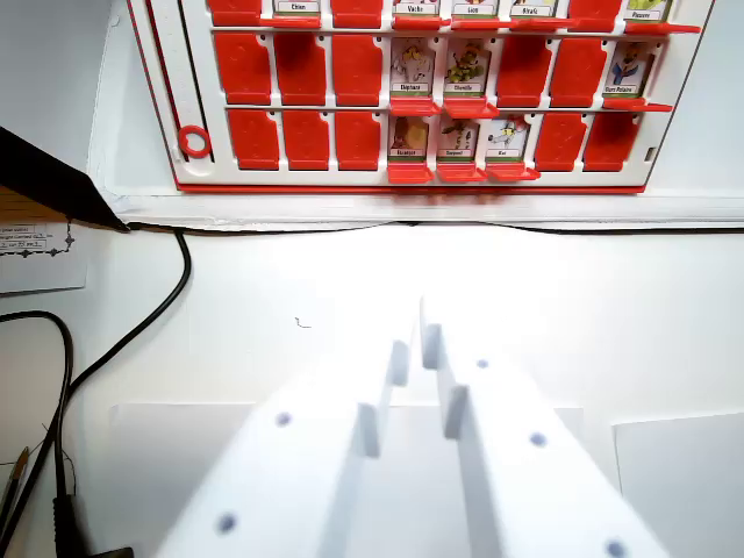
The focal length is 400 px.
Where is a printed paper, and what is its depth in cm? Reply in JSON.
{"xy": [41, 251], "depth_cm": 26.8}
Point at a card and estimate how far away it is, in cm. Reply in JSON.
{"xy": [410, 70], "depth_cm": 23.4}
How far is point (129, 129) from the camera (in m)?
0.277
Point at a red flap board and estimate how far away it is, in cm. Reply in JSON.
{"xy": [186, 83], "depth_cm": 22.8}
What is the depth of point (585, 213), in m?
0.275
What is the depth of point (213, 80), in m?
0.227
